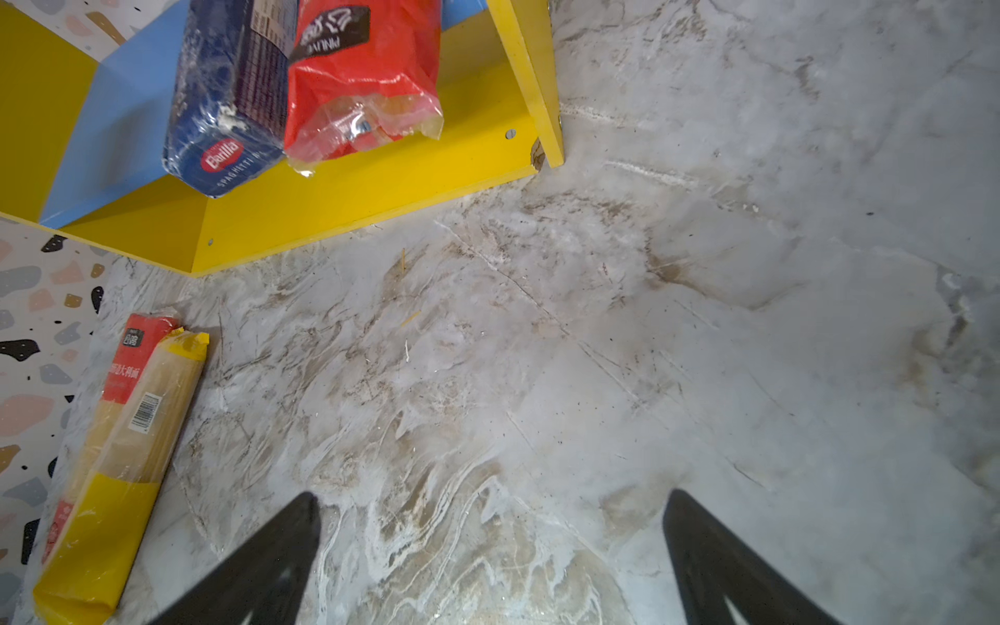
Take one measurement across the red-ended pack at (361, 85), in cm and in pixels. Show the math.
Physical span: about 6.2 cm
Opposite edges: (289, 85), (435, 85)
Apparent span = 435 - 289 = 146 px
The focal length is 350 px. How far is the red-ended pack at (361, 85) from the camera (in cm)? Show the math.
Distance from the camera = focal length * physical span / apparent span = 350 * 6.2 / 146 = 14.9 cm
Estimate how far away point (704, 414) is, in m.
0.209
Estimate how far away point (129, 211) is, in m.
0.418
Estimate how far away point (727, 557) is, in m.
0.069
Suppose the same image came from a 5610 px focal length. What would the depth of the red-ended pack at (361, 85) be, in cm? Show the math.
Distance from the camera = focal length * physical span / apparent span = 5610 * 6.2 / 146 = 238.2 cm
